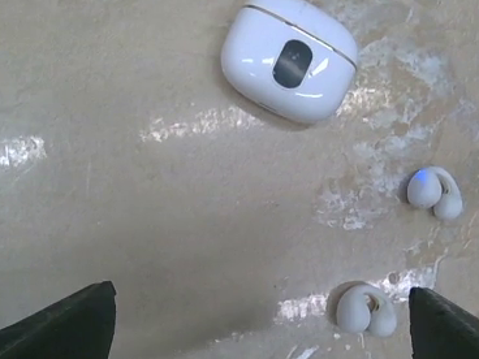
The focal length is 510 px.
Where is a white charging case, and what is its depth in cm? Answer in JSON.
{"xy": [289, 57], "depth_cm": 19.5}
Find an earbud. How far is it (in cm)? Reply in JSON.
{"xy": [431, 187], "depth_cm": 22.5}
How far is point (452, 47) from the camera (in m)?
0.240
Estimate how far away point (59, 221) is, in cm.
19.8
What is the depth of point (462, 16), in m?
0.241
